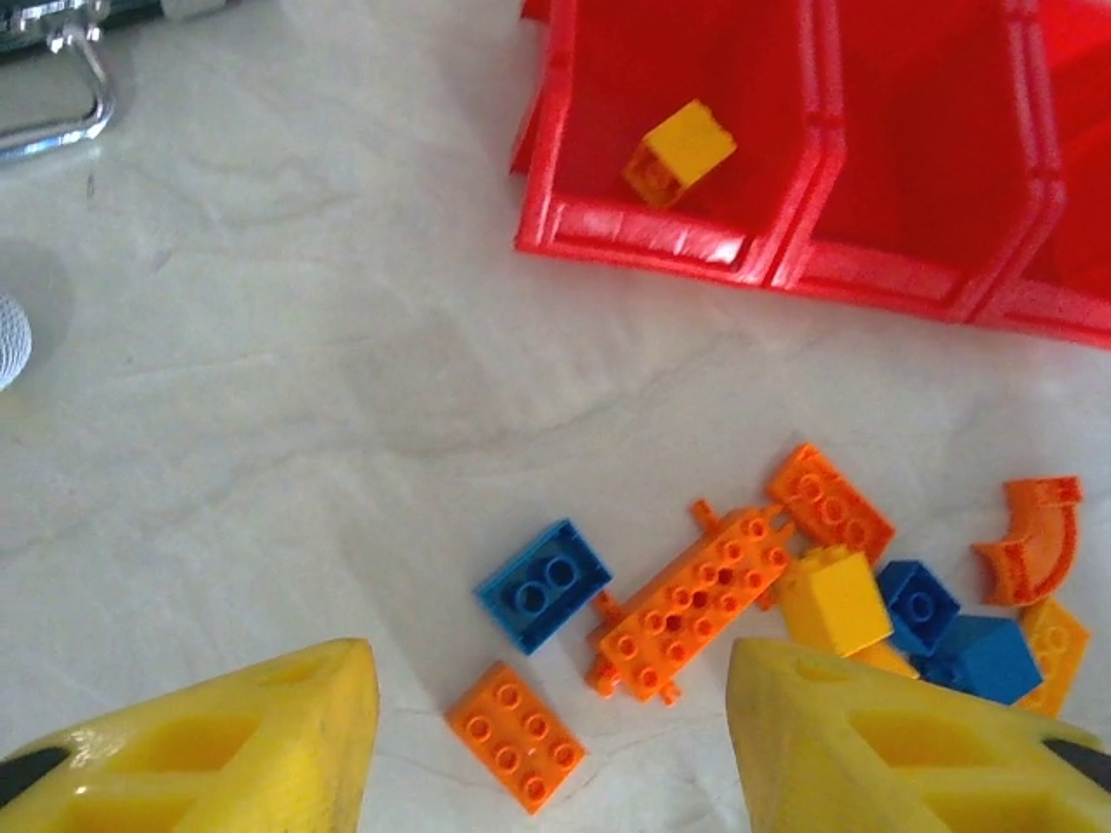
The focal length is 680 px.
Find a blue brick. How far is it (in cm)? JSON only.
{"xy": [544, 583], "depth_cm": 27.8}
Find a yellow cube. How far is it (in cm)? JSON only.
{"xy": [837, 599], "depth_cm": 29.7}
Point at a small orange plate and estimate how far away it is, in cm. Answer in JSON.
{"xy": [516, 738], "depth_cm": 26.1}
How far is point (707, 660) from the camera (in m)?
0.309
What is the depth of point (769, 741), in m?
0.078
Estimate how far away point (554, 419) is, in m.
0.313
